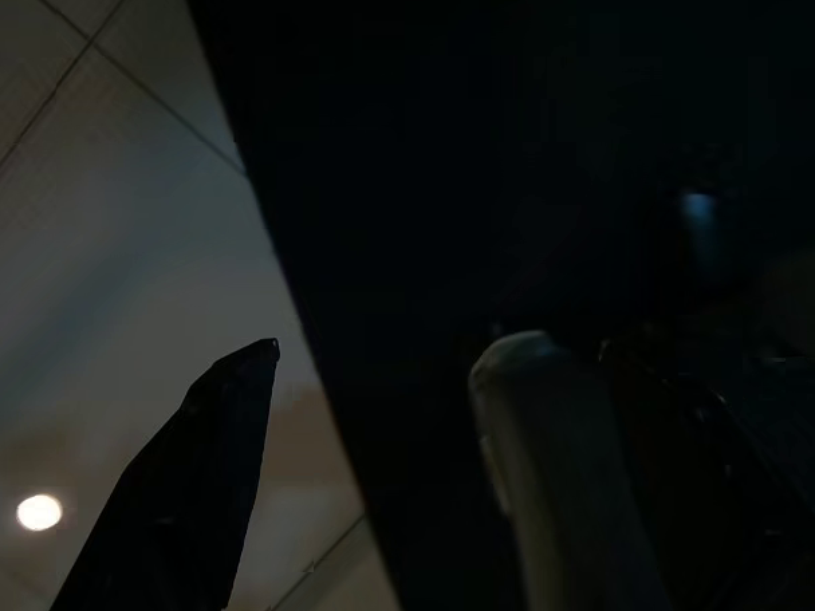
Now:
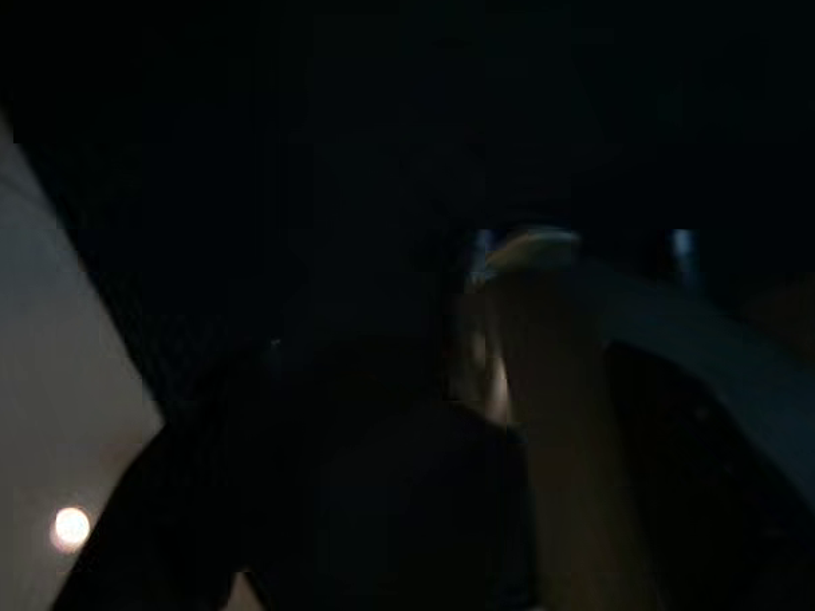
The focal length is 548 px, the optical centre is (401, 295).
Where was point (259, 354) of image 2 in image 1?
on the gripper
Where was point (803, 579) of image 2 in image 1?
on the gripper
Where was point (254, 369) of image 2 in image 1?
on the gripper
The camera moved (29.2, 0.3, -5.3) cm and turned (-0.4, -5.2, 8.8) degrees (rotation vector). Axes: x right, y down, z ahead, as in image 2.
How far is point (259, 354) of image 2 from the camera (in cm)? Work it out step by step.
Same point in image 1: it moves with the camera, so can't triangulate
Estimated depth ≈ 10.8 cm
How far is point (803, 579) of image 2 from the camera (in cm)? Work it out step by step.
Same point in image 1: it moves with the camera, so can't triangulate
Estimated depth ≈ 6.5 cm
